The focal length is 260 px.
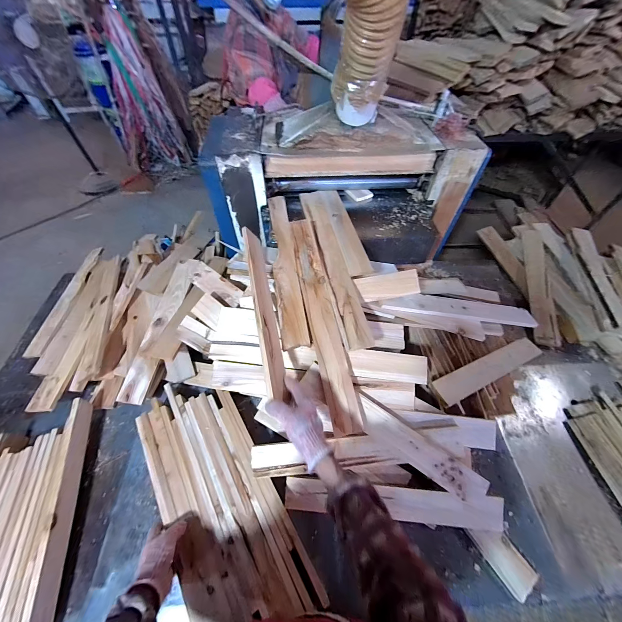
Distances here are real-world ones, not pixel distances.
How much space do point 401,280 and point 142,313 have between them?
794 millimetres

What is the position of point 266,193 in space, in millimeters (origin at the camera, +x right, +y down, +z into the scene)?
(-147, -386, 858)

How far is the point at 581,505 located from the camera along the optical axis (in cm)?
62.1

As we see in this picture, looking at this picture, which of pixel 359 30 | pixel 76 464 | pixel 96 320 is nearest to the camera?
pixel 359 30

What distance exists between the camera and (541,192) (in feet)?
6.747

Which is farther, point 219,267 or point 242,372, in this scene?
point 219,267

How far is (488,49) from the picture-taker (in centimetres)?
104.7

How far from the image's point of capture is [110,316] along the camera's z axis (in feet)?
2.642

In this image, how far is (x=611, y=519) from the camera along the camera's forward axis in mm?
610

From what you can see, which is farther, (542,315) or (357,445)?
(542,315)

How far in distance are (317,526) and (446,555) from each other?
28.9 centimetres

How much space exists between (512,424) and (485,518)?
285mm

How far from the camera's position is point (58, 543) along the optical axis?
1.833 feet

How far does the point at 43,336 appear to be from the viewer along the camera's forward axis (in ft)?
2.832

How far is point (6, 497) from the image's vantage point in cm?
58.2

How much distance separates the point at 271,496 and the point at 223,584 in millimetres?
161

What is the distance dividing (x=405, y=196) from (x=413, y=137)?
193 mm

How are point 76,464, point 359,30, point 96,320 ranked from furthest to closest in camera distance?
point 96,320 > point 76,464 > point 359,30

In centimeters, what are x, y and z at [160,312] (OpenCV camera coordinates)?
(-47.1, 0.6, 81.7)

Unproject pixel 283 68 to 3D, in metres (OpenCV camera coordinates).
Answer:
(-0.117, -1.042, 1.122)

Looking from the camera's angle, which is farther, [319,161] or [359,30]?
[319,161]

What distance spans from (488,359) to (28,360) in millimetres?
1436

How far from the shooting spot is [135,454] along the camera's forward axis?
2.260 feet
